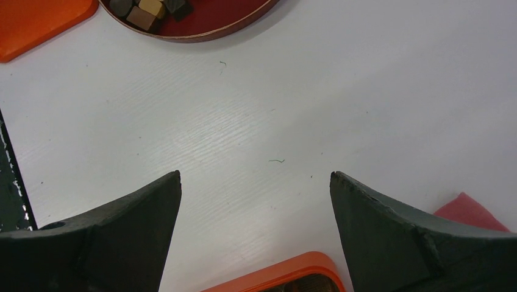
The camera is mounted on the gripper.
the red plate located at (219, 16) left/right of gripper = left
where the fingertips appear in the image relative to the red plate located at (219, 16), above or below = below
